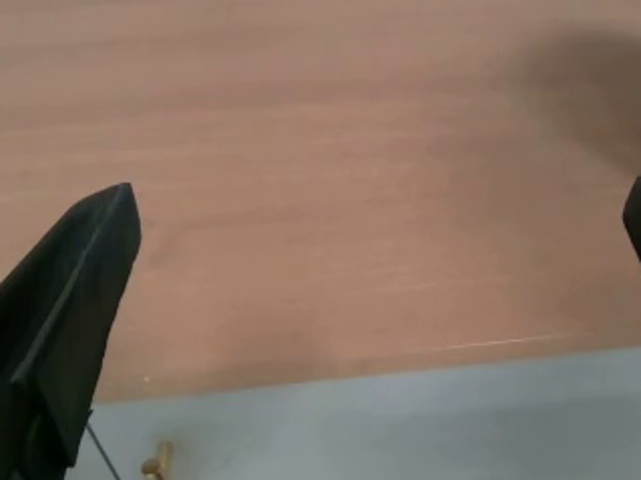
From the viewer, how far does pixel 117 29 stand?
56.4cm

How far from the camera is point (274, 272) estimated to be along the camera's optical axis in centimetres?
35.8

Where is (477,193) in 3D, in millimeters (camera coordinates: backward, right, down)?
(-400, 98, -29)

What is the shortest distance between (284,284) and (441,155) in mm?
148

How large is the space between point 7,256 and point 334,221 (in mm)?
188

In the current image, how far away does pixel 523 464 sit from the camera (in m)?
0.466

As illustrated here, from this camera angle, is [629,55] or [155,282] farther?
[629,55]

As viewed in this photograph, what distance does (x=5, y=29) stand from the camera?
571 millimetres

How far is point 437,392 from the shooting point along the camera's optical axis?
0.367m

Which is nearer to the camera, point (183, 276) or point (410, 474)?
point (183, 276)

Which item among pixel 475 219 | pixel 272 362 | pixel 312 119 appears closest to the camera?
pixel 272 362

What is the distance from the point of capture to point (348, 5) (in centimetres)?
59.0

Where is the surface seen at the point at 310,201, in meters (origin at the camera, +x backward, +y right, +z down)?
(-0.398, -0.005, -0.023)

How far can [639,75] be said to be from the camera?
0.498 m

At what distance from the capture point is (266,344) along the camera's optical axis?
32.4 cm

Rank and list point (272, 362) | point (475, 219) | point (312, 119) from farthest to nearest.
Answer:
point (312, 119)
point (475, 219)
point (272, 362)

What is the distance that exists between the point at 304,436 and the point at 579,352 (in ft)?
0.551

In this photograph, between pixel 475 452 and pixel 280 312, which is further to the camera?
pixel 475 452

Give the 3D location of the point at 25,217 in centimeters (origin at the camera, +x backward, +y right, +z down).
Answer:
(-39.4, -17.6, -1.3)

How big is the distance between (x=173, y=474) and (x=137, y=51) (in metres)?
0.331

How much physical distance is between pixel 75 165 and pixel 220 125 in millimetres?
100

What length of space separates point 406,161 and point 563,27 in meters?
0.245

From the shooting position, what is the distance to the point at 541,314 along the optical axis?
13.06 inches
